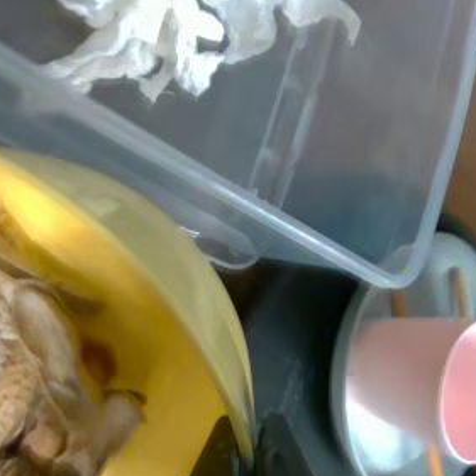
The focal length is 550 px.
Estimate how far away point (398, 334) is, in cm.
31.1
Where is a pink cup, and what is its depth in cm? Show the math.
Pixel: (434, 366)
Edges: (433, 319), (433, 444)
Apparent size = 444 - 319 = 125 px
Physical size ≈ 6.5 cm
Distance = focal length × physical size / apparent size = 550 × 6.5 / 125 = 28.6 cm
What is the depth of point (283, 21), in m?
0.311
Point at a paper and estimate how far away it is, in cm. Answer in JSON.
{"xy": [141, 2], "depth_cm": 21.9}
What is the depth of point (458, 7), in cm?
26.1
